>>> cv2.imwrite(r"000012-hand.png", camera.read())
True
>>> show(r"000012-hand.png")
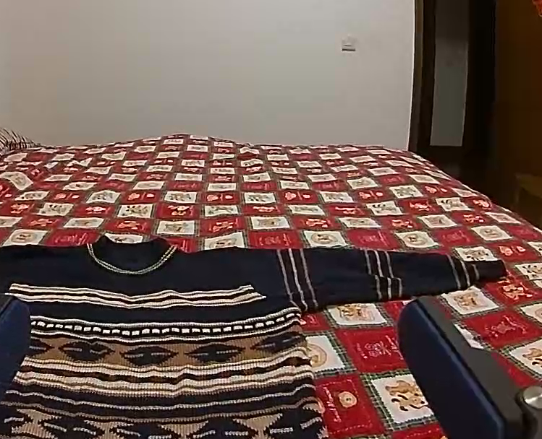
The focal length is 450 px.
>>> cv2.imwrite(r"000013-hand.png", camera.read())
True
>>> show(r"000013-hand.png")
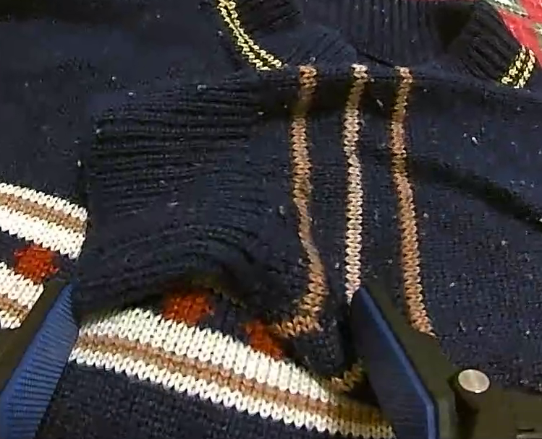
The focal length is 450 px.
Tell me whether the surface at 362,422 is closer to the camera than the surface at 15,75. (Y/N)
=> Y
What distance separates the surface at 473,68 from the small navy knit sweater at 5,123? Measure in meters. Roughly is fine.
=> around 0.2 metres
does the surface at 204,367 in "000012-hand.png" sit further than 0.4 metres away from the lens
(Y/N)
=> Y
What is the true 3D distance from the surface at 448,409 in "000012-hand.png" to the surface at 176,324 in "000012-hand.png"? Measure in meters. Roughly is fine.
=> around 0.5 metres
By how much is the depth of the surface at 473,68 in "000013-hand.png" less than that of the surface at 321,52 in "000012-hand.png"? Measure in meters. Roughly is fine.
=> 2.2 metres
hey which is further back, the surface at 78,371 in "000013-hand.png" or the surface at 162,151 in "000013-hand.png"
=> the surface at 162,151 in "000013-hand.png"
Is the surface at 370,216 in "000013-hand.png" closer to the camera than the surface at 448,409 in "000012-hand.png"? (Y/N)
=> N
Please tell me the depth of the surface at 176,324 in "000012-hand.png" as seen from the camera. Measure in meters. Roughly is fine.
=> around 0.6 metres
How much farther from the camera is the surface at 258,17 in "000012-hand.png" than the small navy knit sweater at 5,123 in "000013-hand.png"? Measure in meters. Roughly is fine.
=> 2.1 metres
